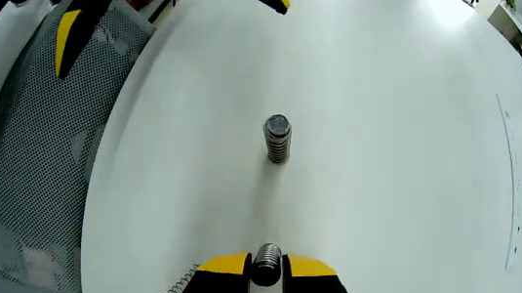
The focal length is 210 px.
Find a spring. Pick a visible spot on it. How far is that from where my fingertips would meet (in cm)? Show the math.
Where the fingertips would meet: at (268, 250), depth ≈ 12.5 cm
Spring: at (277, 128), depth ≈ 10.8 cm
Forward = object depth - fingertip depth = 10.8 - 12.5 = -1.7 cm
Right of the fingertips ≈ 0.4 cm
Down from the fingertips ≈ -7.6 cm
Total distance = √(forward² + right² + down²) = √((-1.7)² + 0.4² + (-7.6)²) = 7.8 cm
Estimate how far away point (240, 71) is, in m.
0.190
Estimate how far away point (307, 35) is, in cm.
20.0
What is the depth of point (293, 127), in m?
0.170
